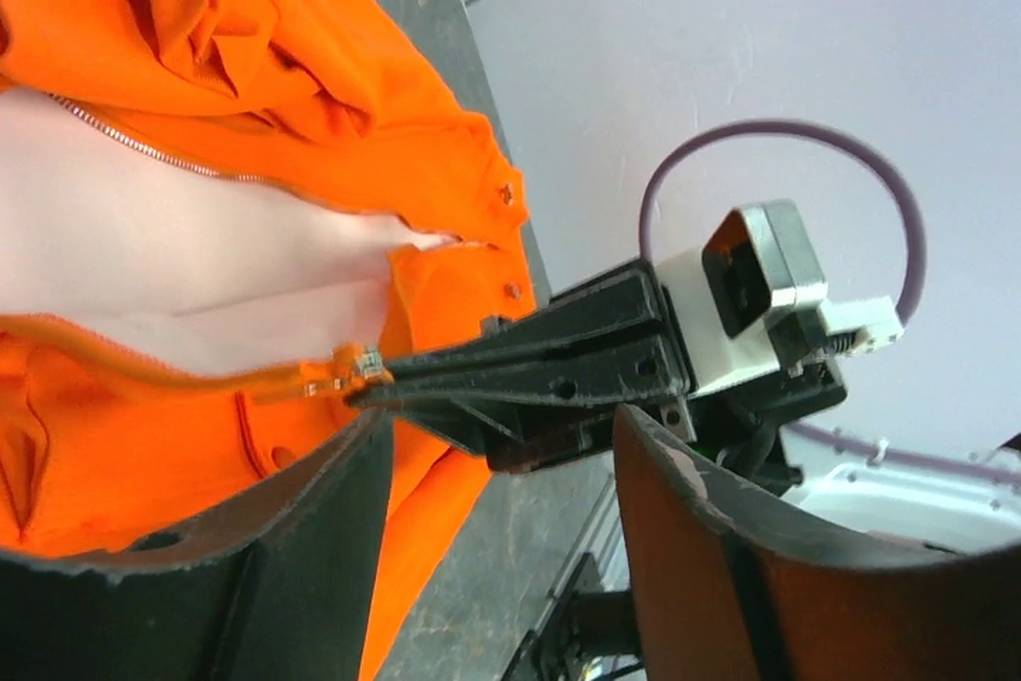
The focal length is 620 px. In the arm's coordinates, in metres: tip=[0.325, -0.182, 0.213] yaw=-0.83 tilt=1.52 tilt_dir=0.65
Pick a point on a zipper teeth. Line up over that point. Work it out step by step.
Zipper teeth: pixel (237, 178)
Spot straight below the gripper: (70, 537)
Error right in the image ≈ 0.017 m
Error up in the image ≈ 0.216 m
Image right, in the arm's axes = (cos(yaw), sin(yaw)) = (cos(-0.83), sin(-0.83)) = (0.675, -0.738)
Image up, in the arm's axes = (-sin(yaw), cos(yaw)) = (0.738, 0.675)
Move = error right × image right + error up × image up = 0.017 × (0.675, -0.738) + 0.216 × (0.738, 0.675) = (0.171, 0.133) m
Target = tip + move = (0.325, -0.182) + (0.171, 0.133) = (0.496, -0.049) m
Length of the move = √(0.171² + 0.133²) = 0.217 m
Lined up before moving (within 0.02 m)? 0.217 ≥ 0.02, so no
